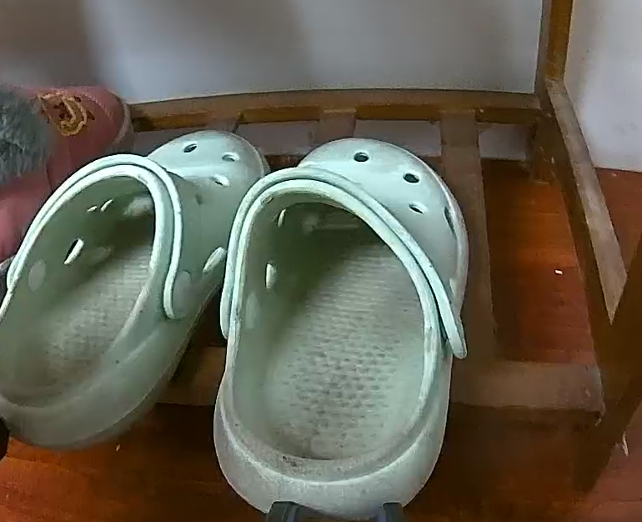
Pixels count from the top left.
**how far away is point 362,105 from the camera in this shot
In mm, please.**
370

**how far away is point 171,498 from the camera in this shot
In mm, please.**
248

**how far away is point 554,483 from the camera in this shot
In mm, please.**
235

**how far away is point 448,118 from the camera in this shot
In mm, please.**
358

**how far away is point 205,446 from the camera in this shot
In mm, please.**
267

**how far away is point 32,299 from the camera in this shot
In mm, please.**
226

